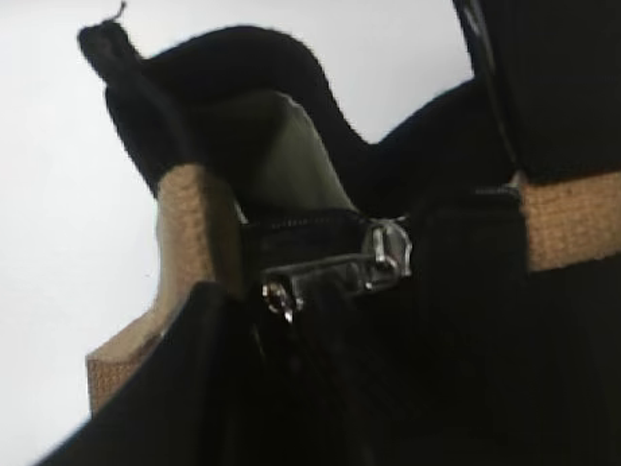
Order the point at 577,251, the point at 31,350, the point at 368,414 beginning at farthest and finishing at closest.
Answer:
the point at 31,350 > the point at 577,251 > the point at 368,414

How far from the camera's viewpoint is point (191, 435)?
7.5 cm

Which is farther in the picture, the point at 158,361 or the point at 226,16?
the point at 226,16

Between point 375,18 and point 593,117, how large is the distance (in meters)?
0.280

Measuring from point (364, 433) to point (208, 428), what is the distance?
2.1cm

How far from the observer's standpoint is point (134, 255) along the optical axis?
31.8cm

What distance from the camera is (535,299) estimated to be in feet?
0.352

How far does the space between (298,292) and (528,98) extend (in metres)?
0.047

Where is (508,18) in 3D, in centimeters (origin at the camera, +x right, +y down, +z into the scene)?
(2.8, -3.1, 9.5)

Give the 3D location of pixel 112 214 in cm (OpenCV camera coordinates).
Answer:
(-9.8, -0.9, 32.3)

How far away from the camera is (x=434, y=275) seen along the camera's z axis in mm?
109

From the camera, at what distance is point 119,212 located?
1.063 feet

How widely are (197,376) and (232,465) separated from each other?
2.9 cm

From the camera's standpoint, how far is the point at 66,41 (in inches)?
13.76

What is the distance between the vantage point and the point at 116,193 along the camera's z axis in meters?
0.327

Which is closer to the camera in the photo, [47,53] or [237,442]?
[237,442]

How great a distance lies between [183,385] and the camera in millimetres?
84

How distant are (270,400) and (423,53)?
28.6cm

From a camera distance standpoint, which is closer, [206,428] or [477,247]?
[206,428]

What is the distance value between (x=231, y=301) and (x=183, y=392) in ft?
0.094

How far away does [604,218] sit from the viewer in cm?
10.6

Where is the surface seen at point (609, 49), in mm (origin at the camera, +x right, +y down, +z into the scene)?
(43, -26, 97)

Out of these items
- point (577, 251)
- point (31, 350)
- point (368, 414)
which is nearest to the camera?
point (368, 414)
